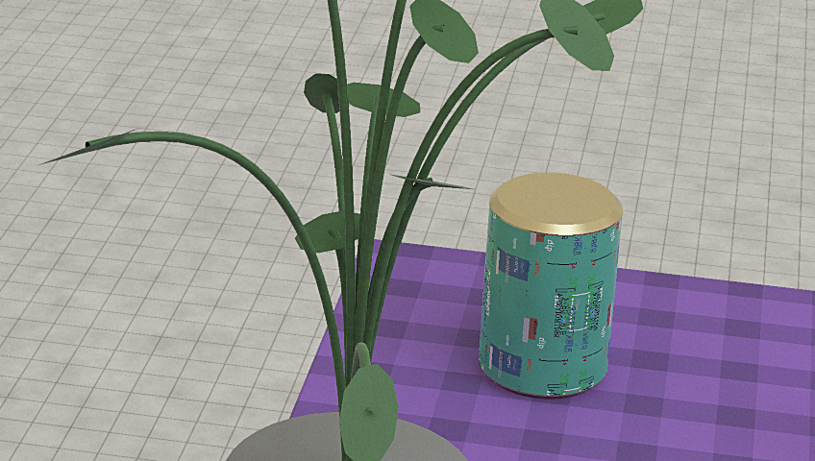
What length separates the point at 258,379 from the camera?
2.976 m

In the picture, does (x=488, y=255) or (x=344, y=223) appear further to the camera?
(x=488, y=255)

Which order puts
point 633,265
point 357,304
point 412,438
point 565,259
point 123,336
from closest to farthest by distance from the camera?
point 357,304
point 412,438
point 565,259
point 123,336
point 633,265

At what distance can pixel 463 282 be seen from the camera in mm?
1402

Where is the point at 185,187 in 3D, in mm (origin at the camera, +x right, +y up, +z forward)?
(-338, 65, 3476)

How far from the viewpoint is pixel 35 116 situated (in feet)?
12.086

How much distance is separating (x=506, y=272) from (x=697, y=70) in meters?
2.784

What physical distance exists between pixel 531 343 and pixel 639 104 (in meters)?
2.612

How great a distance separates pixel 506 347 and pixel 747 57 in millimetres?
2856

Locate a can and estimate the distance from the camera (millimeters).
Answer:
(549, 284), 1246 millimeters

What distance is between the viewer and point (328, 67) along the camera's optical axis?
392.1 cm

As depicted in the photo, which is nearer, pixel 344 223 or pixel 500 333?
pixel 344 223

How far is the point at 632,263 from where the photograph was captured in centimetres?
331.9

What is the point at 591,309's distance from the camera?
4.135 feet

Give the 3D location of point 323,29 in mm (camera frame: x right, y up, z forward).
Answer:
(-150, 360, 4077)

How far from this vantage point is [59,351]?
301.7 centimetres

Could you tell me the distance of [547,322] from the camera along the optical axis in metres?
1.256

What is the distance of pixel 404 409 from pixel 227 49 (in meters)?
2.756
